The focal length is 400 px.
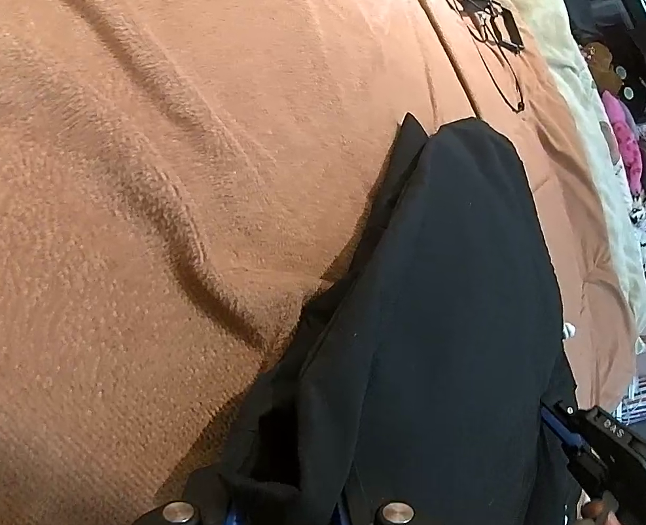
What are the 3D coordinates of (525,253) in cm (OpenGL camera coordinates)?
(13.4, 1.1, -24.3)

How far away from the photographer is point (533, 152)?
589 millimetres

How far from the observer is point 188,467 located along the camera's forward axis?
3.79 inches

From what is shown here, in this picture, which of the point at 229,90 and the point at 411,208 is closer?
the point at 229,90

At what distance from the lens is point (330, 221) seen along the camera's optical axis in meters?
0.155

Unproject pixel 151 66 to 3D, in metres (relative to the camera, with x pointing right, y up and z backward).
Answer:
(-0.051, 0.065, -0.109)

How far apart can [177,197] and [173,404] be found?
0.188 ft

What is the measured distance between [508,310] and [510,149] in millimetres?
124

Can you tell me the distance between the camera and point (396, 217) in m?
0.168

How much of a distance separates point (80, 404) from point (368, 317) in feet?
0.291

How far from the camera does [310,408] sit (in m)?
0.097

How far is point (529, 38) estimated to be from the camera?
654 millimetres

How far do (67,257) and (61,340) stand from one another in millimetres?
20

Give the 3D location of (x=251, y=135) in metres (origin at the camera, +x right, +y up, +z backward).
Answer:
(-0.024, 0.045, -0.134)

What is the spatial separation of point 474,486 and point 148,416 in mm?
169

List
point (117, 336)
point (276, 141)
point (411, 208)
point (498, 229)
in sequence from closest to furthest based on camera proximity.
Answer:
point (117, 336)
point (276, 141)
point (411, 208)
point (498, 229)

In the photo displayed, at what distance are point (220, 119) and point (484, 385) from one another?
0.569 feet

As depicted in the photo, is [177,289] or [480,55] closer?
[177,289]

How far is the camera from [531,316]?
0.235m

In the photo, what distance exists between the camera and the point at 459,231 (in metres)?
0.198

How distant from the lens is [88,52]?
9.3 cm

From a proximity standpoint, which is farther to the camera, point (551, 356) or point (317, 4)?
point (551, 356)

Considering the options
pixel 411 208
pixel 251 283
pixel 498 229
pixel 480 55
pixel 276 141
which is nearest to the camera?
pixel 251 283
